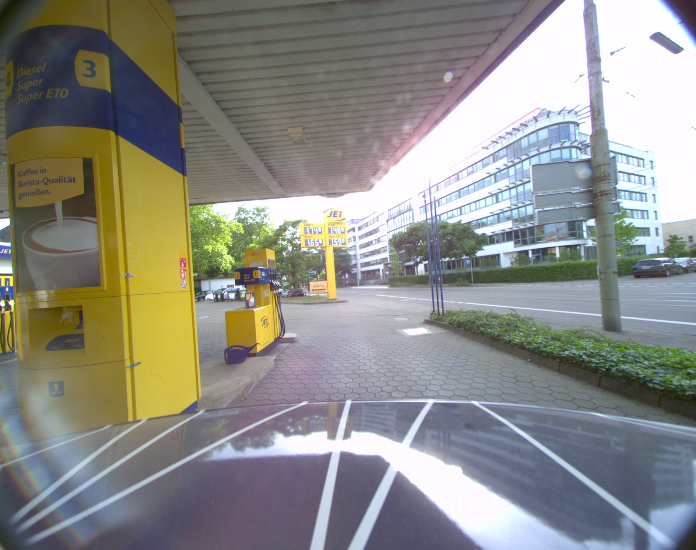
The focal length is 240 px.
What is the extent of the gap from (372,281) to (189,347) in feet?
215

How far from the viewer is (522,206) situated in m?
33.9

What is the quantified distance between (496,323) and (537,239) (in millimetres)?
34588

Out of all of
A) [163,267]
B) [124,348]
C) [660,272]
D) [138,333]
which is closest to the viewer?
[124,348]

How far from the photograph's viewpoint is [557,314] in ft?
31.6

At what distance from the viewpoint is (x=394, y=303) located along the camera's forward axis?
18.2 metres

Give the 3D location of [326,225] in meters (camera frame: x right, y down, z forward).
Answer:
(-1.95, -4.42, 20.82)

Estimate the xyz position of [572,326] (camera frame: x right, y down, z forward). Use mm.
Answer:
(6788, 1494, 7431)

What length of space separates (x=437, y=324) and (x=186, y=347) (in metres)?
7.05

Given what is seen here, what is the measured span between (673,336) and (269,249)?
26.5 metres

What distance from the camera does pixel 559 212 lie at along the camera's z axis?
6.23 metres

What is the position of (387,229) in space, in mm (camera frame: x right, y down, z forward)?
(10371, -13086, 66545)

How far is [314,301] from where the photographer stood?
65.8 ft

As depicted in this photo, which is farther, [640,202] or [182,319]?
[640,202]

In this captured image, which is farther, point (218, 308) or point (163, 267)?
point (218, 308)

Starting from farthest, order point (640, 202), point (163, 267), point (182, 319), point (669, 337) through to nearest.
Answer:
point (640, 202), point (669, 337), point (182, 319), point (163, 267)

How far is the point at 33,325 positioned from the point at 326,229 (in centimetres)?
1960

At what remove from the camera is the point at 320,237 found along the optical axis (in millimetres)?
20603

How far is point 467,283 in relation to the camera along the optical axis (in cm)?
2932

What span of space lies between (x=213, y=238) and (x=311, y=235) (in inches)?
936

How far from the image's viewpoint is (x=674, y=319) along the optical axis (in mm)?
7541

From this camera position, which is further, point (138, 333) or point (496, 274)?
point (496, 274)

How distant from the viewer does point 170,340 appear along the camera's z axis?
2.45 metres
